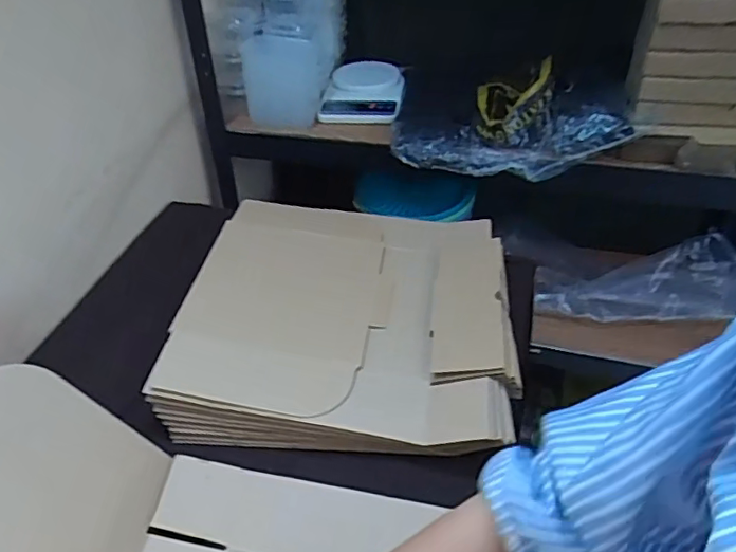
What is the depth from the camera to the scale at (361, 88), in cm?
100.5
